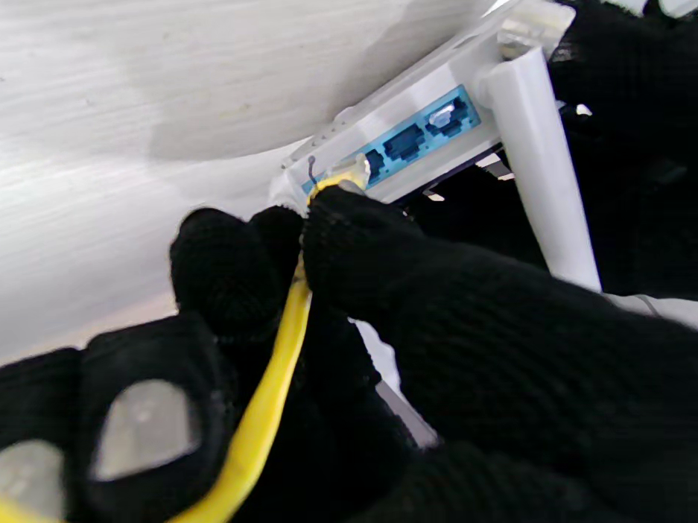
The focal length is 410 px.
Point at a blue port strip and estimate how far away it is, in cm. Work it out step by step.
Position in the image: (446, 118)
Opposite edges: (404, 121), (425, 155)
Apparent size = √((425 - 404)² + (155 - 121)²) = 40 px
Actual size ≈ 1.4 cm
Distance from the camera = focal length × actual size / apparent size = 410 × 1.4 / 40 = 14.3 cm
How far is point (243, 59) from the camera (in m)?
0.164
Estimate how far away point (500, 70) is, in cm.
10.0
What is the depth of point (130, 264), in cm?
29.5
